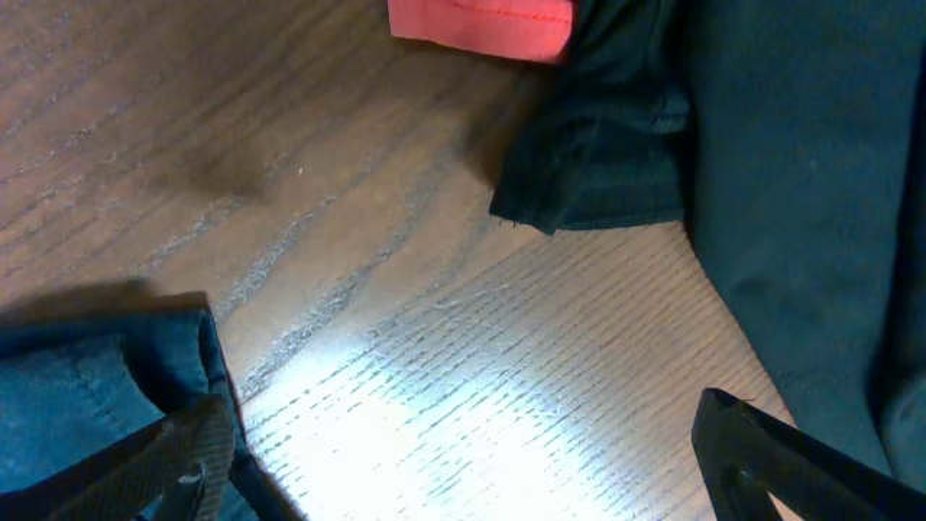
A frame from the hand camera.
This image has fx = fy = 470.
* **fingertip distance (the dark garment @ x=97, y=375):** 5 in
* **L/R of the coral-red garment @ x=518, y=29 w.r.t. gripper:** right
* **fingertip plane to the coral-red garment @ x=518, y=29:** 3 in
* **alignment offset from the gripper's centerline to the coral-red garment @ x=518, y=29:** right by 1 in and up by 3 in
